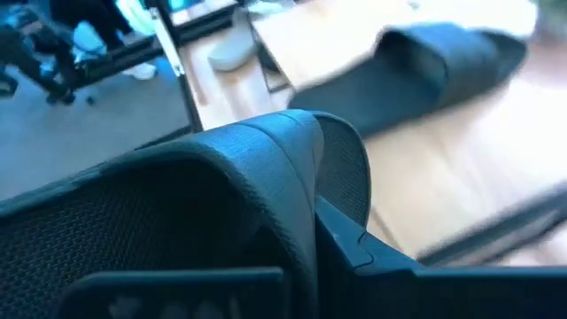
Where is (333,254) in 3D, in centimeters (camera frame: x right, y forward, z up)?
(1.3, 7.3, -2.4)

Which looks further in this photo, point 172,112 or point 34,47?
point 172,112

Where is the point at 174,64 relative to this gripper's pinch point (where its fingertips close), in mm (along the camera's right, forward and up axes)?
(-245, 528, 226)

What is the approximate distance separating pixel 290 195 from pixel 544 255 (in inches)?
15.04

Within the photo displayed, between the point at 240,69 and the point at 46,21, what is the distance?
430 mm

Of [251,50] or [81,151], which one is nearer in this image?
[251,50]

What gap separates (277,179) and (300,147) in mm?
29

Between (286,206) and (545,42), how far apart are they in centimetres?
65.6

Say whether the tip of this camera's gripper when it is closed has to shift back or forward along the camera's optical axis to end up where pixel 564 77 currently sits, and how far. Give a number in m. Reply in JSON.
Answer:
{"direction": "forward", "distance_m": 0.338}

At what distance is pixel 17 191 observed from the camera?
1694 millimetres

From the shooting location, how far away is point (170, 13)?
647 mm

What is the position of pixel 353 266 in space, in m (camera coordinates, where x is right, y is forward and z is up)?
(0.015, 0.061, -0.023)

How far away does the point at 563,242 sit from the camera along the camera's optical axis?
31.5cm

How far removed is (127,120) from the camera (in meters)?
1.874

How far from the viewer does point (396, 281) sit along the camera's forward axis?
0.147ft

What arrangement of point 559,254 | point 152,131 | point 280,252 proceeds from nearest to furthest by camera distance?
point 280,252 → point 559,254 → point 152,131

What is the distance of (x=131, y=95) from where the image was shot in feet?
6.645

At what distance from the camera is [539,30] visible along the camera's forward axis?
513mm

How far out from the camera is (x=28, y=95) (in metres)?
2.281

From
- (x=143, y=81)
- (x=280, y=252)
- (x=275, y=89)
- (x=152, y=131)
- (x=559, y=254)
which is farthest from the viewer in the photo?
(x=143, y=81)

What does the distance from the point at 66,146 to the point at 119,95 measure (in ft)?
1.600

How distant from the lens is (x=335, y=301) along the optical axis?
0.073m

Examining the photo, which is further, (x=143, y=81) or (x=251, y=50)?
(x=143, y=81)

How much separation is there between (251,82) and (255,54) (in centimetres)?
8.6

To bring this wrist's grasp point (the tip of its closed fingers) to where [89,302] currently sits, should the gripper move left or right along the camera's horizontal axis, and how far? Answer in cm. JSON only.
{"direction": "left", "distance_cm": 3.4}

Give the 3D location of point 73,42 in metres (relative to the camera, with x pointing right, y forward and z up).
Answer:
(-0.462, 0.637, 0.259)

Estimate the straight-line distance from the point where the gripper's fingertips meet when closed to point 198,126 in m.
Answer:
0.467
